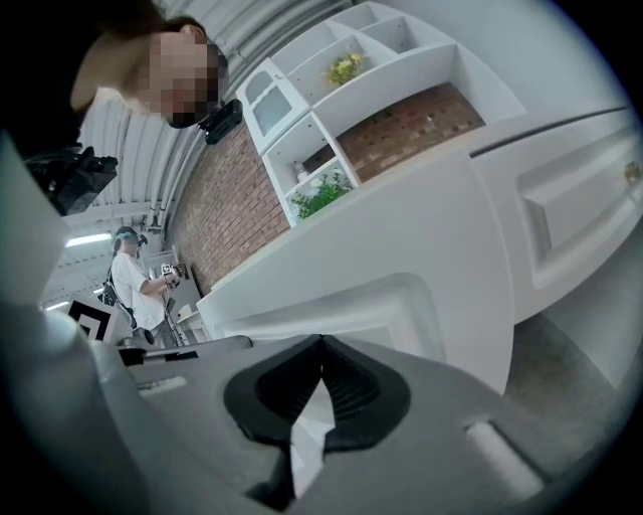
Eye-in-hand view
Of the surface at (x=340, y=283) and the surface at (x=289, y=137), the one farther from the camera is the surface at (x=289, y=137).
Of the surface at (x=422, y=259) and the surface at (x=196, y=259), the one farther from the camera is the surface at (x=196, y=259).
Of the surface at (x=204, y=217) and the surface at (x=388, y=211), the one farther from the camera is the surface at (x=204, y=217).
